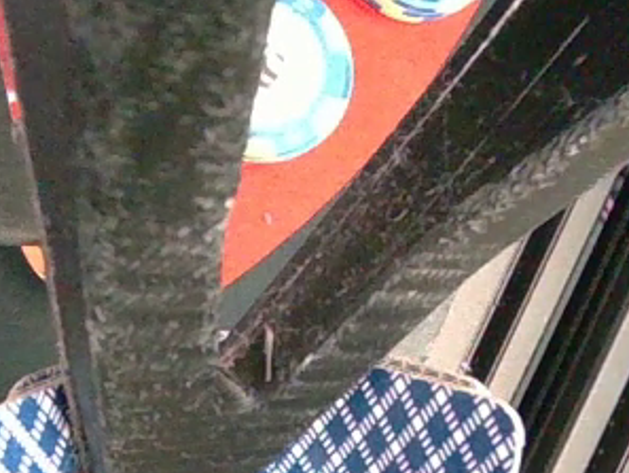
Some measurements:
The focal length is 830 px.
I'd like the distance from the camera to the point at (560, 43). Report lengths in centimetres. 6.4 cm, roughly.
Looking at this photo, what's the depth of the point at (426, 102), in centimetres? That's 6.9 cm.
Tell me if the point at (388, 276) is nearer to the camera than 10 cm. Yes.
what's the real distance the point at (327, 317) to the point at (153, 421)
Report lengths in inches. 0.6 in
